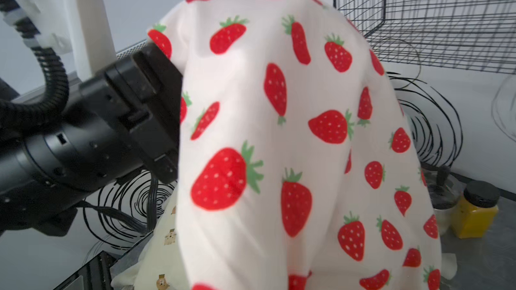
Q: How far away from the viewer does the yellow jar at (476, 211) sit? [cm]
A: around 35.2 cm
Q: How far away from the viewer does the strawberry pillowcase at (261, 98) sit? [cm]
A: around 7.2 cm
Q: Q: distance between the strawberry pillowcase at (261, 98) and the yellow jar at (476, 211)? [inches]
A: around 17.4 in
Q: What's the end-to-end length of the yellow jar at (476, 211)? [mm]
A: around 108 mm
